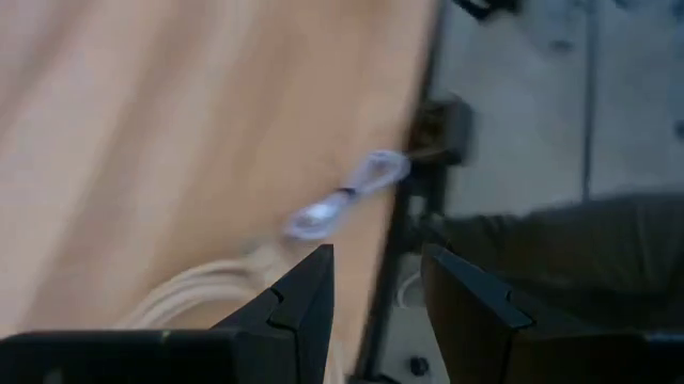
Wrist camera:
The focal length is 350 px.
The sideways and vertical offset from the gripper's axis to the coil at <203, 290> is 9 cm left and 6 cm down.
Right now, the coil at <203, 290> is 13 cm from the gripper tips.
